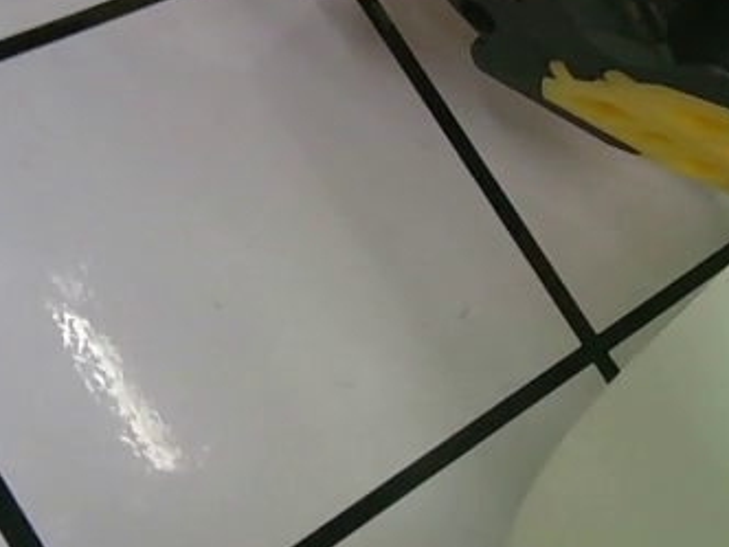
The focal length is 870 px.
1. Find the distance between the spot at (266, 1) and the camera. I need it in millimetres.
approx. 172 millimetres
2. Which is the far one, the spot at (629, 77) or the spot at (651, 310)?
the spot at (651, 310)
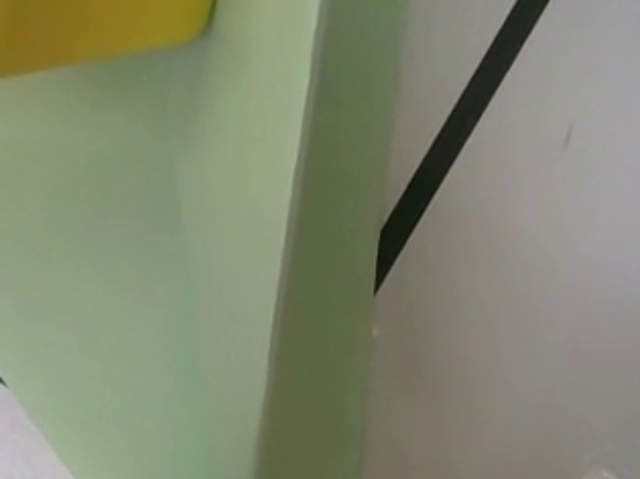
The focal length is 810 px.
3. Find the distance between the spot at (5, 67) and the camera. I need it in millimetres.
approx. 63 millimetres
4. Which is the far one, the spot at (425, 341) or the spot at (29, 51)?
the spot at (425, 341)
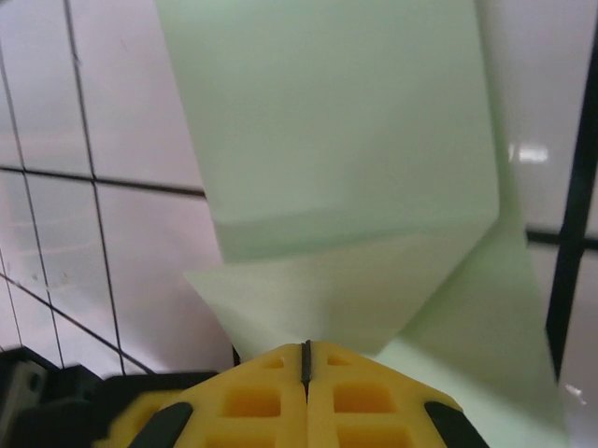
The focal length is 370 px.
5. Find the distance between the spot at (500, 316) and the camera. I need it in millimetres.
approx. 84 millimetres
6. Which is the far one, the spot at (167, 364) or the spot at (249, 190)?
the spot at (167, 364)
